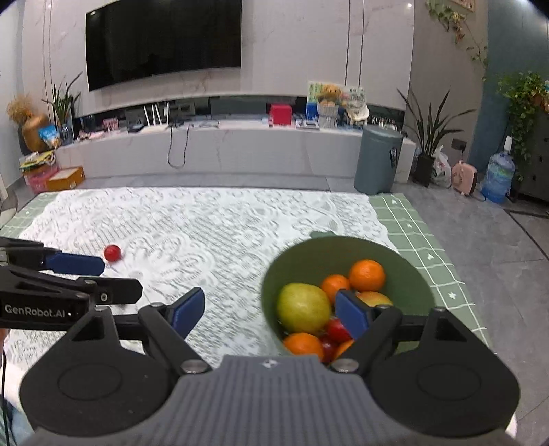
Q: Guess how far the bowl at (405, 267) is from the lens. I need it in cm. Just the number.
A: 29.1
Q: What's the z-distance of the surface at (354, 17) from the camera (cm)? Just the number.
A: 122.0
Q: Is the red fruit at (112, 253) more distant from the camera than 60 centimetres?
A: no
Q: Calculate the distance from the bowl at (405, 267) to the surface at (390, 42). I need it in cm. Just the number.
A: 183.2
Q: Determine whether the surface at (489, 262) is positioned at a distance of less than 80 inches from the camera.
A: yes
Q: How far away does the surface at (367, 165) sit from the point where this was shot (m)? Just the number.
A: 1.410
